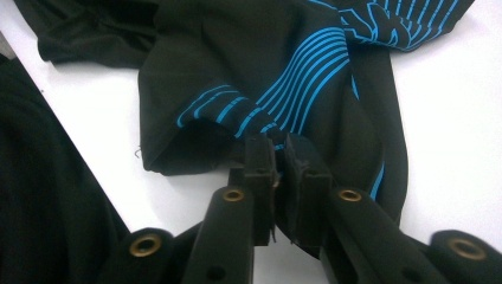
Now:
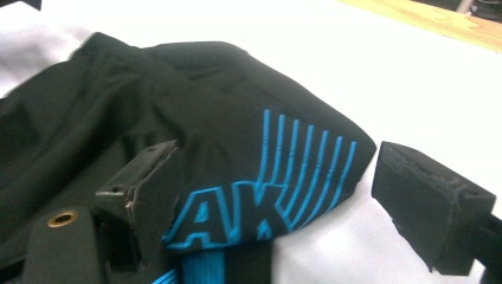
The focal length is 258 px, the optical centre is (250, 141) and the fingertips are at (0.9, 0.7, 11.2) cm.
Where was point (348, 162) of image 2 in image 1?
[453, 4]
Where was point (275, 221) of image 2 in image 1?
[400, 33]
